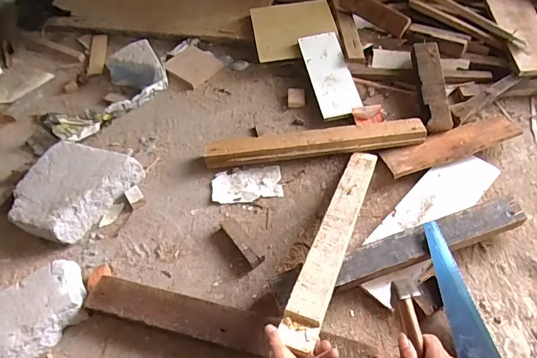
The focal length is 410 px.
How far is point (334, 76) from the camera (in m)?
1.032
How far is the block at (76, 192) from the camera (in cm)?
84.1
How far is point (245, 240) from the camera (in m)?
0.780
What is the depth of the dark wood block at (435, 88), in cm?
99.0
